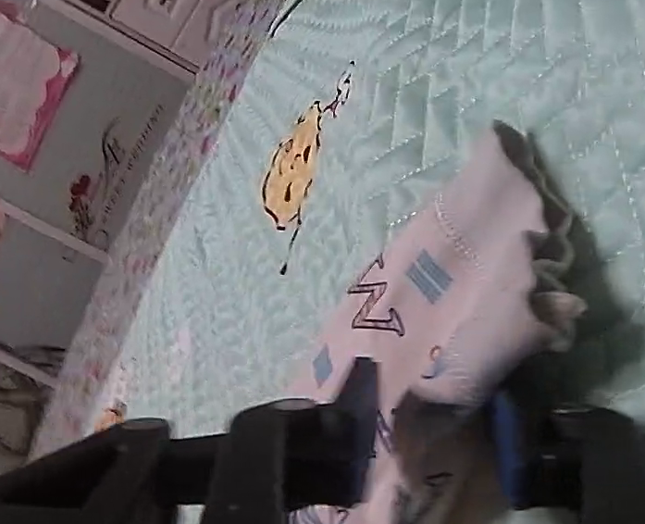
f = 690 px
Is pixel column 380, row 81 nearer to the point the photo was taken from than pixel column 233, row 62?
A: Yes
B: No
A
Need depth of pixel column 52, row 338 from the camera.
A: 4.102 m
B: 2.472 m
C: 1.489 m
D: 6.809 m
B
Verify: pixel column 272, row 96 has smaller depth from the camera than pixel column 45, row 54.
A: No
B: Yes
B
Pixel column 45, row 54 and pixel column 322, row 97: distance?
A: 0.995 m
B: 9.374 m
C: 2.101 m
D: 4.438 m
C
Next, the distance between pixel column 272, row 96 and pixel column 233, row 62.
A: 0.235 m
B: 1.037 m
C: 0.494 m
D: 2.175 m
C
